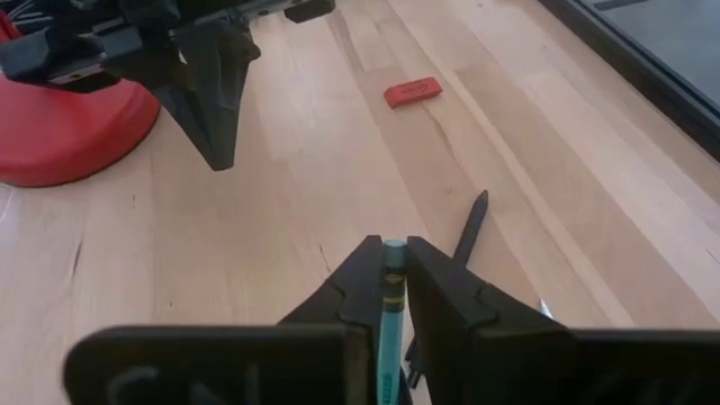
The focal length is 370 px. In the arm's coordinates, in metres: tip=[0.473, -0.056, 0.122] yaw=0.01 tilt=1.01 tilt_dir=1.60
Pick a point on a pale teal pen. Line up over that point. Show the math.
Pale teal pen: pixel (393, 295)
Where the gripper would land: (384, 368)
Offset right in the picture ~ -0.001 m
Offset up in the picture ~ -0.009 m (measured in the arm's xy plane; from this camera angle, the point appears above the landing spot)
Picture right, in the arm's axes = (cos(yaw), sin(yaw)) = (cos(0.01), sin(0.01)) = (1.000, 0.010)
Picture up, in the arm's axes = (-sin(yaw), cos(yaw)) = (-0.010, 1.000)
Move = offset right * picture right + offset up * picture up = -0.001 * (1.000, 0.010) + (-0.009) * (-0.010, 1.000) = (-0.001, -0.009) m
Target = tip + move = (0.473, -0.056) + (-0.001, -0.009) = (0.472, -0.065) m
Distance to move = sqrt((-0.001)**2 + (-0.009)**2) = 0.009 m
Already lined up (within 0.02 m)? 0.009 < 0.02, so yes
